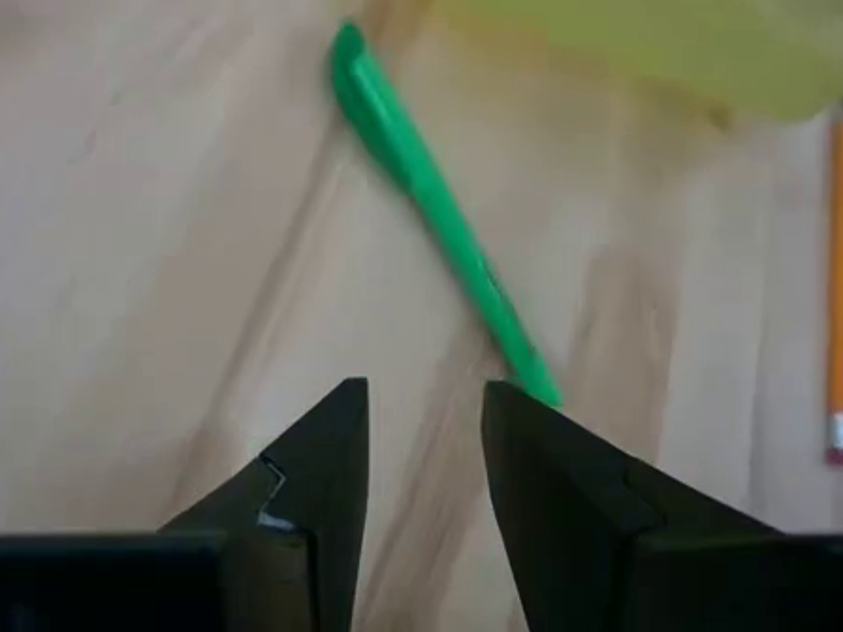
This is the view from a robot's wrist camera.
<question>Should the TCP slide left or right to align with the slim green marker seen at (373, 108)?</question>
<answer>Left.</answer>
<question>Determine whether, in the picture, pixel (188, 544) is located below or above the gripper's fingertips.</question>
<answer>Below.</answer>
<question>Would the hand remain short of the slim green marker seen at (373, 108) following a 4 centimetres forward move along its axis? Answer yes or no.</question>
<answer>Yes.</answer>
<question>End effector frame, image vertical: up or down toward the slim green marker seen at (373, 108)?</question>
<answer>Up.</answer>
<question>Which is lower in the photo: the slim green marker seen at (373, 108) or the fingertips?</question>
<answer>The fingertips.</answer>
